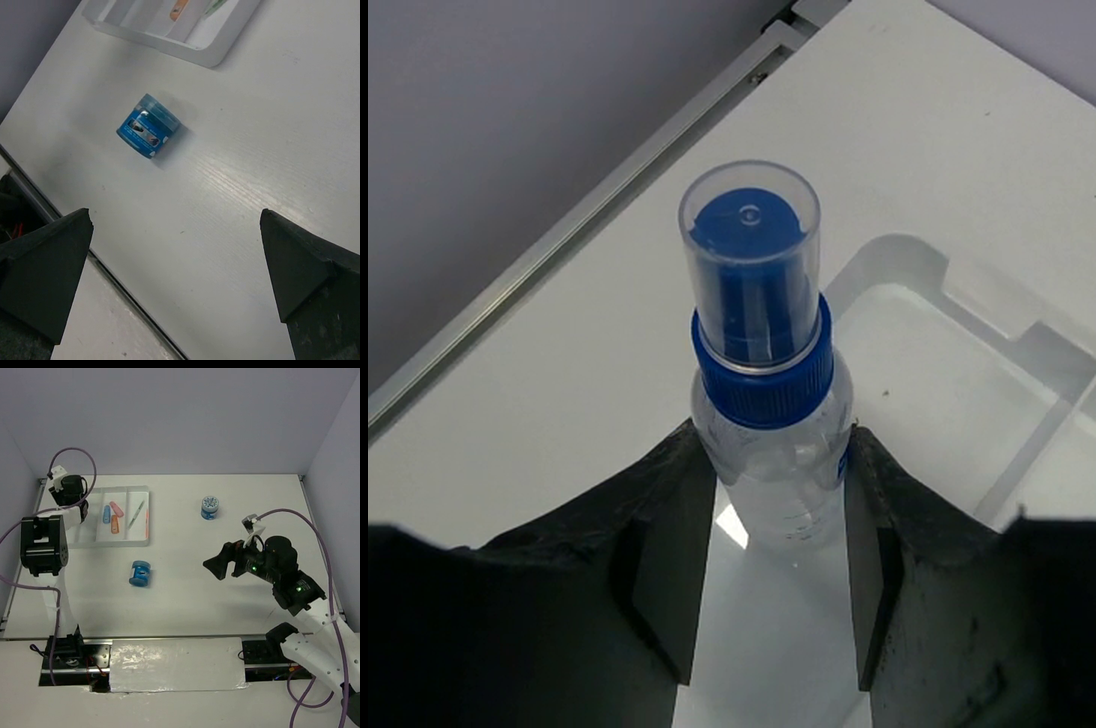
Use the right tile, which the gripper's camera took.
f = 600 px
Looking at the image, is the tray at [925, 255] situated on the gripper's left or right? right
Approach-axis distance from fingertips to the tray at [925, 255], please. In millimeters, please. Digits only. 73
